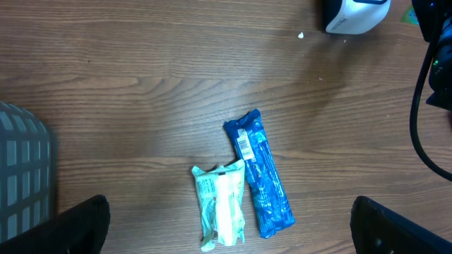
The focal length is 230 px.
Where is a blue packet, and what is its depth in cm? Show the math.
Pixel: (245, 130)
Edge pixels: (241, 118), (279, 230)
Size in pixels = √((279 − 241)² + (230 − 118)²) = 118 px
Real size ≈ 18.6 cm
Distance from the camera = focal length × real size / size in pixels = 230 × 18.6 / 118 = 36.3 cm
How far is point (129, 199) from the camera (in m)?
0.341
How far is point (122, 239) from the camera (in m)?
0.337
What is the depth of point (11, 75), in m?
0.318
